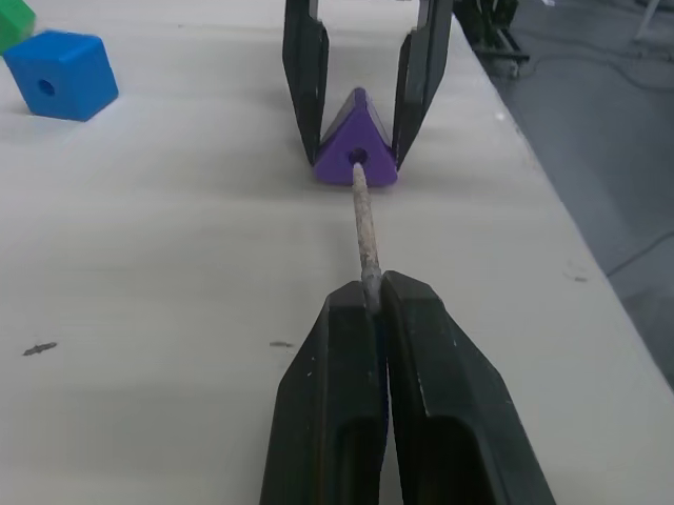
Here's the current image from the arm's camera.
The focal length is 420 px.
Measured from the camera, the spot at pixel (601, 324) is 12 cm away.
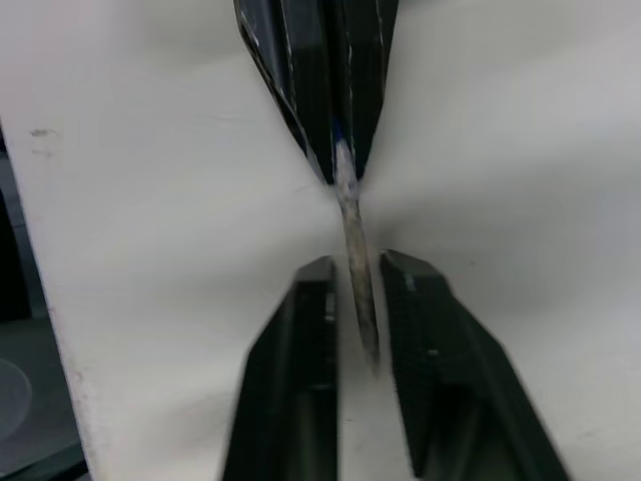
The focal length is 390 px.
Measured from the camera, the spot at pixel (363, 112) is 9 cm away.
